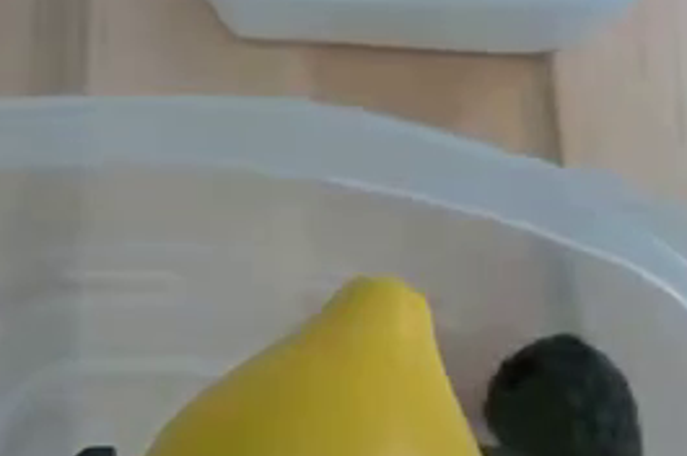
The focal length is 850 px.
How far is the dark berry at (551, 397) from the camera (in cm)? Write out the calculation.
True size ~ 2.7 cm
Endpoints: (498, 367), (642, 449)
Size in pixels = sqrt((642 - 498)**2 + (449 - 367)**2) = 166 px
Depth = focal length * true size / size in pixels = 850 * 2.7 / 166 = 13.8 cm
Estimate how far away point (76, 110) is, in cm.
15.8
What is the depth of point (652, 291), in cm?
15.8
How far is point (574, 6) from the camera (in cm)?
15.0
